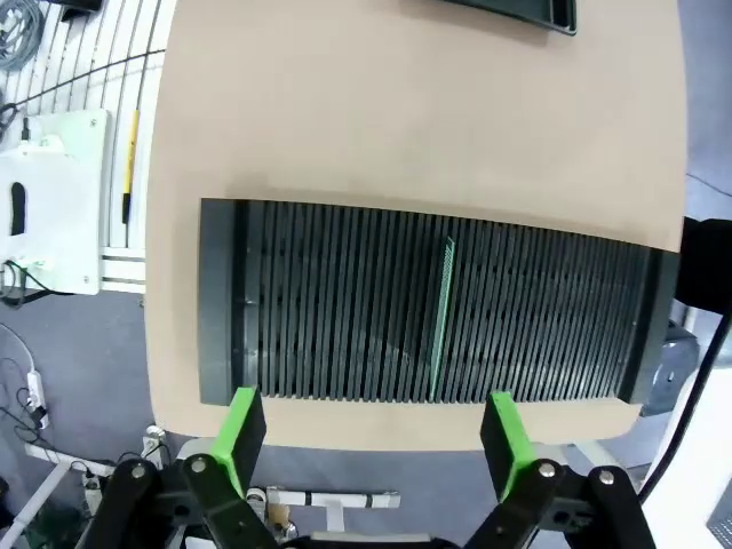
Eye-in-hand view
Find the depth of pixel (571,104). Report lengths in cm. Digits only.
35.8
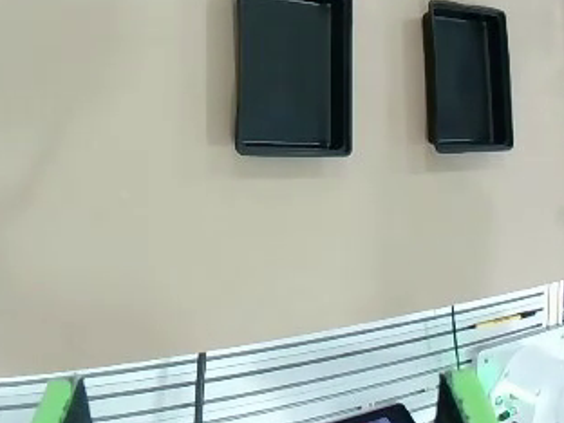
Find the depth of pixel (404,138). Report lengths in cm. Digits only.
78.5
